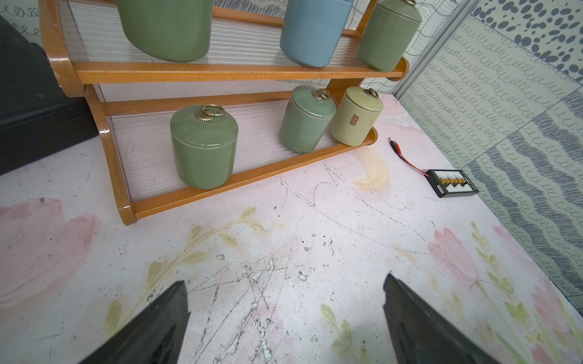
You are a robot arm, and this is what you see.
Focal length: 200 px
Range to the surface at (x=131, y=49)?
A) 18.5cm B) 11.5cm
A)
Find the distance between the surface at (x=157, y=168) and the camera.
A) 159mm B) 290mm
B)
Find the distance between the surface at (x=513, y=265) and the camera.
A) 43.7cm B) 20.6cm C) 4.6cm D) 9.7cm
A)
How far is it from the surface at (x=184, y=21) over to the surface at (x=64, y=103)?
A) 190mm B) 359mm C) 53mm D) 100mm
A)
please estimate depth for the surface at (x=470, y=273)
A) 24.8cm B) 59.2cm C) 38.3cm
C)
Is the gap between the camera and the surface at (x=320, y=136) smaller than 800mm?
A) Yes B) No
A)
